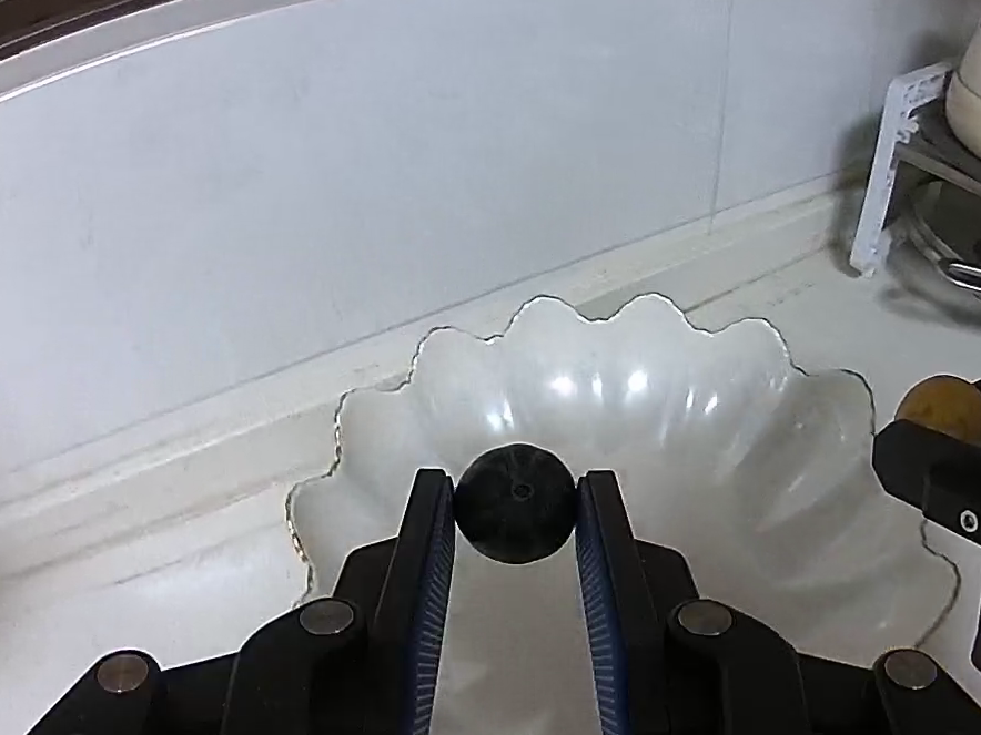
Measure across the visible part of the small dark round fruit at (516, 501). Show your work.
True span ≈ 2.2 cm
Edge pixels: (516, 443), (516, 564)
Span in pixels = 564 - 443 = 121 px
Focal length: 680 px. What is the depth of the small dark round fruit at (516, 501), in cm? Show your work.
Distance from the camera = focal length · true span / span in pixels = 680 · 2.2 / 121 = 12.4 cm
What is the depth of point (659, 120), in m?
0.398
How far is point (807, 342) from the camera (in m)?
0.451
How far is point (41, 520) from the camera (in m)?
0.301
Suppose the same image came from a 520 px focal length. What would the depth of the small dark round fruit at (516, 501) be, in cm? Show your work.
Distance from the camera = focal length · true span / span in pixels = 520 · 2.2 / 121 = 9.5 cm
